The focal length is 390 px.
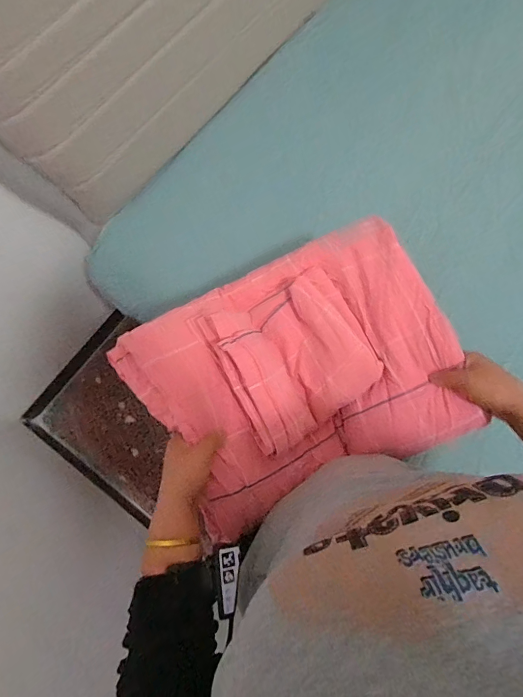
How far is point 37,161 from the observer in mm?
705

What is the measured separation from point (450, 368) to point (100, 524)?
98.3 cm

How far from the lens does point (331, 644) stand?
0.205 metres

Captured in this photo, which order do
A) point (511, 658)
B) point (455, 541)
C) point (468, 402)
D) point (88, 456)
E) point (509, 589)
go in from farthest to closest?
point (88, 456) > point (468, 402) > point (455, 541) > point (509, 589) > point (511, 658)

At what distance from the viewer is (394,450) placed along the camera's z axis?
0.527m

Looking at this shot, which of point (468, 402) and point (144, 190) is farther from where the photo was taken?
point (144, 190)

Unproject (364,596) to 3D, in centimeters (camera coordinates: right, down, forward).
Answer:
(5.8, 14.0, 21.9)

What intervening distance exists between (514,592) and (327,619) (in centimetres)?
9.9

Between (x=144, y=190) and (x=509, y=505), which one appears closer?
(x=509, y=505)

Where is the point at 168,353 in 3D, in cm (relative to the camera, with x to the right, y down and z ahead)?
(-12.4, 0.6, 52.3)

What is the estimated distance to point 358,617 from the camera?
0.212 metres

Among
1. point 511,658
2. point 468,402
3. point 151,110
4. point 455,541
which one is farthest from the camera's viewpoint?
point 151,110

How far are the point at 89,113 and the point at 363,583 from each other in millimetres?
885

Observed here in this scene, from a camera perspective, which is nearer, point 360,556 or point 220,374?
point 360,556

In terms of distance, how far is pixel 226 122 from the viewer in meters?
0.907

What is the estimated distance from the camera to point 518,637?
190 millimetres

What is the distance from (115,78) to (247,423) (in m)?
0.713

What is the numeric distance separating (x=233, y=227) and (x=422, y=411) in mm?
639

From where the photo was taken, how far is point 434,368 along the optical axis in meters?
0.514

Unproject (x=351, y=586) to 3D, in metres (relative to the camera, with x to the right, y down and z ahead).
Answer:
(0.052, 0.138, 0.226)

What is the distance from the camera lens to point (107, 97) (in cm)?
76.1

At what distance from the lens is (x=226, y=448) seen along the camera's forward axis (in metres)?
0.500

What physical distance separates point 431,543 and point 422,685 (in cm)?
7.1
